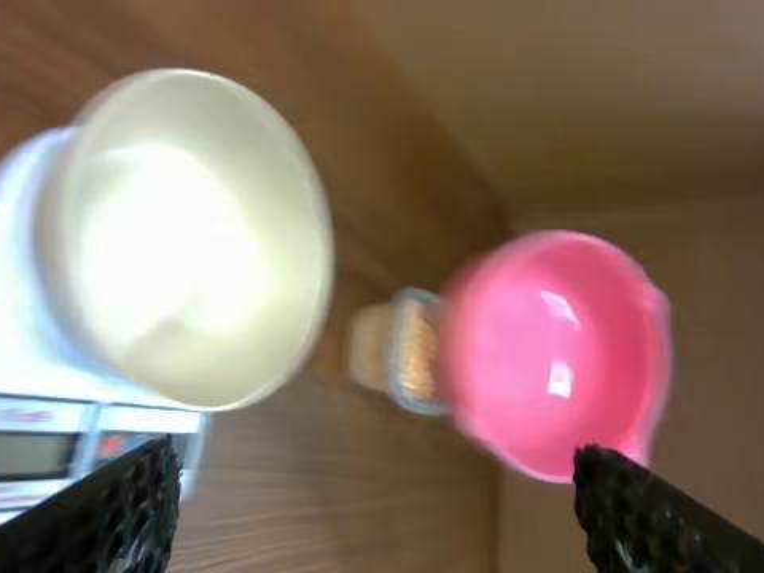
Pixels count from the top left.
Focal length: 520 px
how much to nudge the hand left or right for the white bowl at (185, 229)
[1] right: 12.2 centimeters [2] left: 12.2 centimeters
[2]

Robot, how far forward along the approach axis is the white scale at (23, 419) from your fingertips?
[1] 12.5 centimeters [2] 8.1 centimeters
[1]

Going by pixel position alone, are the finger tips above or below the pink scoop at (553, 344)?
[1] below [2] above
[1]

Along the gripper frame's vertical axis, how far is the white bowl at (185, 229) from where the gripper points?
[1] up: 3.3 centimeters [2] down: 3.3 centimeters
[2]

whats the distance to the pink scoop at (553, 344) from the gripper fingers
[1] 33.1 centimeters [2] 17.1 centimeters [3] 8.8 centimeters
[3]

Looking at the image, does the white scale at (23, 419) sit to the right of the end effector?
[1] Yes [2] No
[2]

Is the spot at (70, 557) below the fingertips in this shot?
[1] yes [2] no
[1]

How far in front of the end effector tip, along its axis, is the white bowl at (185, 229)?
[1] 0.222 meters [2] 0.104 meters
[1]

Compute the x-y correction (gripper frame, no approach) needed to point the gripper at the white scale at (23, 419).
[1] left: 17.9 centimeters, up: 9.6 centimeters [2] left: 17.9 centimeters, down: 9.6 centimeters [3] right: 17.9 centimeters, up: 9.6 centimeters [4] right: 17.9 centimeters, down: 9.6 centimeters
[2]

